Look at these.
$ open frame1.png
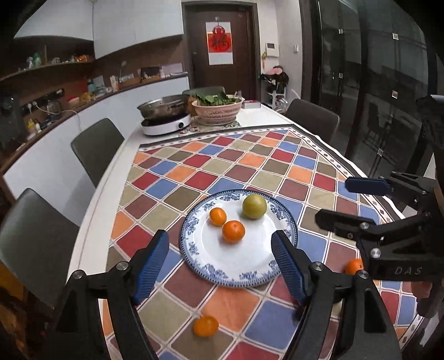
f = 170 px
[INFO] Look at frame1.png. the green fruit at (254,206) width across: 0.050m.
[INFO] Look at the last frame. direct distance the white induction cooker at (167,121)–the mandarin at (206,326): 0.736m.
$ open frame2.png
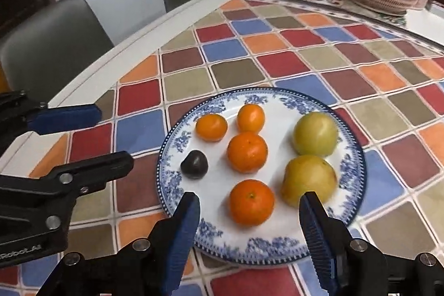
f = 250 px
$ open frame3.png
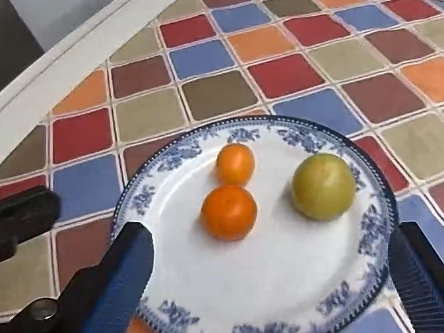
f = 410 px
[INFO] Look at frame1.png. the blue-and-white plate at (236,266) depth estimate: 0.259m.
